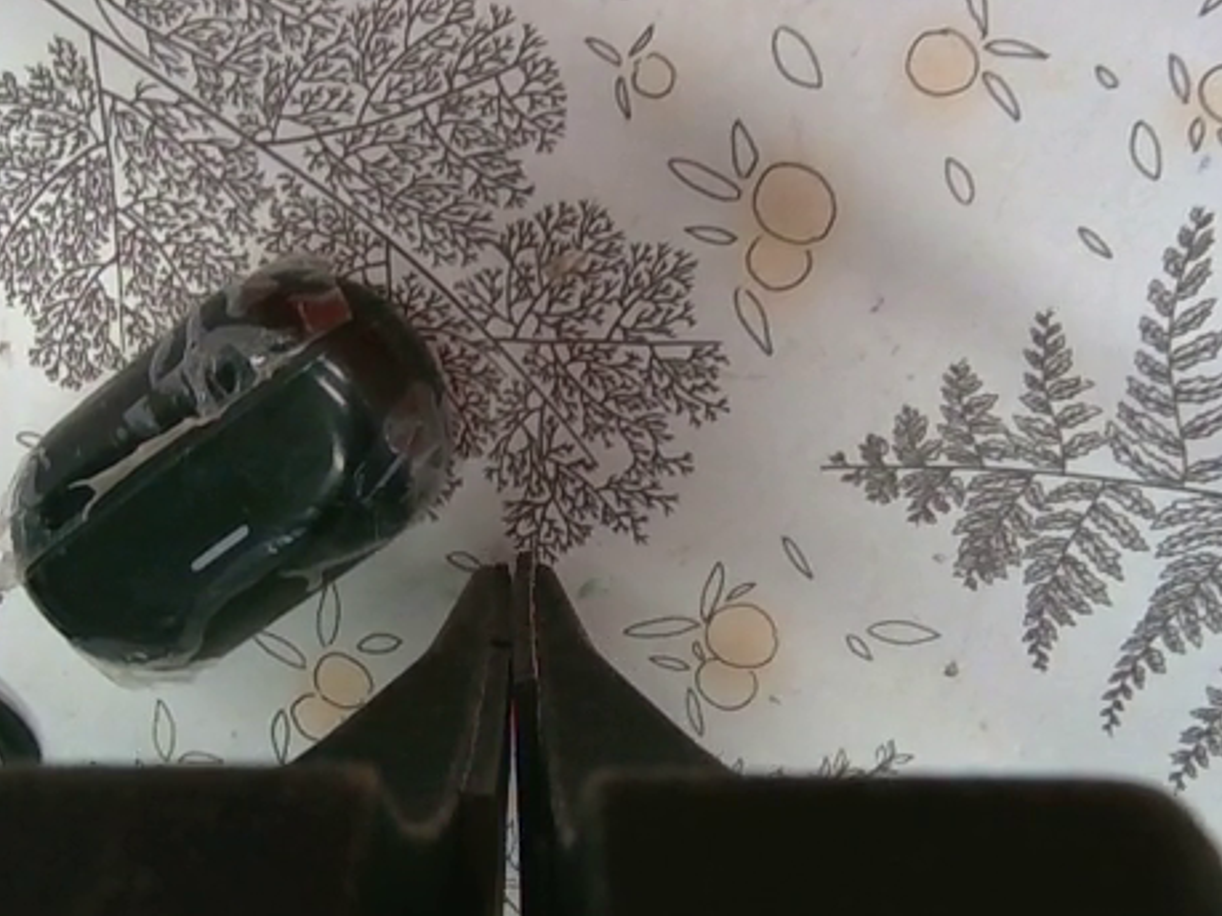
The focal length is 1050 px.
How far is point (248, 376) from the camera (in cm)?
12.7
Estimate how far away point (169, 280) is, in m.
0.153
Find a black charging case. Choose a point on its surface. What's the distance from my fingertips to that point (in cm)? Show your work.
Where the fingertips would meet: pixel (515, 591), depth ≈ 14.9 cm
Black charging case: pixel (267, 446), depth ≈ 12.8 cm
Forward = object depth − fingertip depth = 12.8 − 14.9 = -2.1 cm
Right of the fingertips ≈ -3.0 cm
Down from the fingertips ≈ -2.0 cm
Total distance = √(forward² + right² + down²) = √((-2.1)² + (-3.0)² + (-2.0)²) = 4.2 cm
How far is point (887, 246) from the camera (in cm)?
13.4
